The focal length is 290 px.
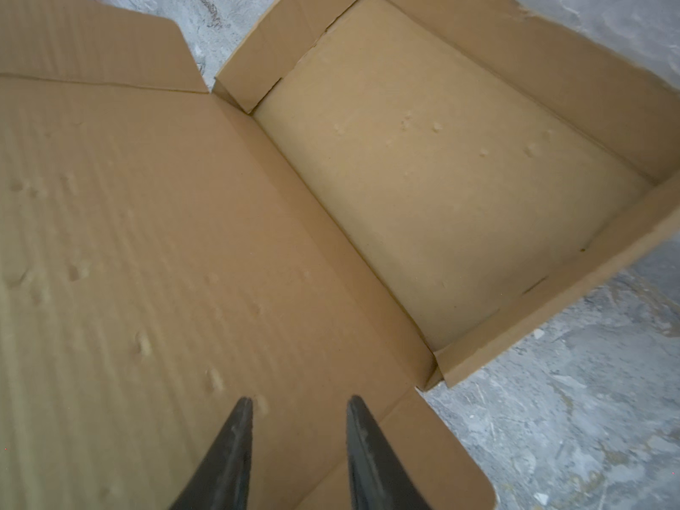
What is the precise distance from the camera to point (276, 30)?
0.24 meters

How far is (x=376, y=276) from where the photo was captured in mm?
228

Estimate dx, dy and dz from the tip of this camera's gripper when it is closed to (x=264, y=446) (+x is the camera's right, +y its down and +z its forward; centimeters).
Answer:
(-1.3, 1.8, 1.1)

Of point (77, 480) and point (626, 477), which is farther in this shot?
point (626, 477)

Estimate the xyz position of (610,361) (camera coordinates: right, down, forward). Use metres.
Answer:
(0.150, 0.056, 0.188)

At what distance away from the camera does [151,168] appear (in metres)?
0.14

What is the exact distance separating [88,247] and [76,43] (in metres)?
0.12

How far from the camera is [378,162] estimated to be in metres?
0.24

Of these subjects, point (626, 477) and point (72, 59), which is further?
point (626, 477)

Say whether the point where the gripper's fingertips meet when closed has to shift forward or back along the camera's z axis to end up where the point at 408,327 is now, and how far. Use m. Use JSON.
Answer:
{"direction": "forward", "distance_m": 0.117}

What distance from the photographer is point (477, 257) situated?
0.691 feet

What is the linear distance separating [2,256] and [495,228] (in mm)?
255

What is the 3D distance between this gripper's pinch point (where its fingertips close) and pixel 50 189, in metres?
0.13

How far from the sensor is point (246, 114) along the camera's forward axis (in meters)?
0.27

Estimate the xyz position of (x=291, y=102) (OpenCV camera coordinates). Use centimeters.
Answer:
(-4.8, -13.9, 27.0)

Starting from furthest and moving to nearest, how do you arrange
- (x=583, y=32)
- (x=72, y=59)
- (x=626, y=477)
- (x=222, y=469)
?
(x=583, y=32) → (x=626, y=477) → (x=72, y=59) → (x=222, y=469)

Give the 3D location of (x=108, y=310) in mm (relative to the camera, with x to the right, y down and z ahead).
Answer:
(-89, 20, 98)

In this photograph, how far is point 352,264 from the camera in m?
0.22

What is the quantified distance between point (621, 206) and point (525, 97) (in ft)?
0.28

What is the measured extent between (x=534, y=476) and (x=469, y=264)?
11.9cm

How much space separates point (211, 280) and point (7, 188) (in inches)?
3.36

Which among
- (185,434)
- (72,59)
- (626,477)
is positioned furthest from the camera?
(626,477)

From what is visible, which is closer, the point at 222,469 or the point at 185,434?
the point at 222,469

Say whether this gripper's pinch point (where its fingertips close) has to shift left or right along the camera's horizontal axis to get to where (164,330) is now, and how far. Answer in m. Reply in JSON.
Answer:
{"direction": "left", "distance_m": 0.055}

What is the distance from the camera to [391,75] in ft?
0.81

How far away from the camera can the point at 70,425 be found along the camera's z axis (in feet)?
0.26

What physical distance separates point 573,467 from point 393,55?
28.9 centimetres
